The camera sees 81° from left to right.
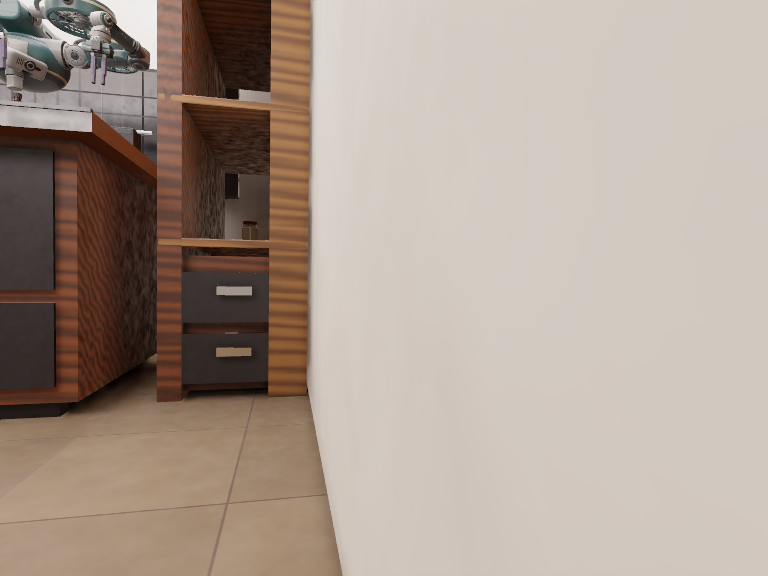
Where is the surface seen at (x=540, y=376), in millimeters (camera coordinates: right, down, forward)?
(56, 31, 159)

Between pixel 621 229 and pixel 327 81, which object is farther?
pixel 327 81

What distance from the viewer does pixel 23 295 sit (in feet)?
4.45

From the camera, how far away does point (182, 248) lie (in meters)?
1.59

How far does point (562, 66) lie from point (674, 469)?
12.4cm

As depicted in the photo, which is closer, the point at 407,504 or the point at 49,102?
the point at 407,504

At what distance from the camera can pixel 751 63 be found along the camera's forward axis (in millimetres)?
88

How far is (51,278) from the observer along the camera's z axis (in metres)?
1.36

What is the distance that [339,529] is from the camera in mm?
732

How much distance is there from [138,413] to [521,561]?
156.3 centimetres

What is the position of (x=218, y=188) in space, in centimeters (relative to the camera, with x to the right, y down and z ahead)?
(-89.3, -53.7, 241.4)

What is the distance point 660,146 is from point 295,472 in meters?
1.07

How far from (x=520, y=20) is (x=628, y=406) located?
0.15 metres

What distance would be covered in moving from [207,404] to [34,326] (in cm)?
56.7

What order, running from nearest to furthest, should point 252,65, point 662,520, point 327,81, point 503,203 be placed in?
point 662,520, point 503,203, point 327,81, point 252,65

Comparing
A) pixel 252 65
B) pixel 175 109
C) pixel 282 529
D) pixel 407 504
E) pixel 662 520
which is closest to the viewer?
pixel 662 520

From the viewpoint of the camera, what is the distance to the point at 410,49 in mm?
332

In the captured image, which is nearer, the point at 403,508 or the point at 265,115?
the point at 403,508

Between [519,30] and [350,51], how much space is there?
0.55 metres

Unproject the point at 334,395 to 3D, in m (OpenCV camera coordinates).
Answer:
(-0.091, 0.198, 0.823)

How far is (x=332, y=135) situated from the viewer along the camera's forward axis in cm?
90.2

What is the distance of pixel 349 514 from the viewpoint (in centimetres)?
62.1

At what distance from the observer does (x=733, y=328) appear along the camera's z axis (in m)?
0.09
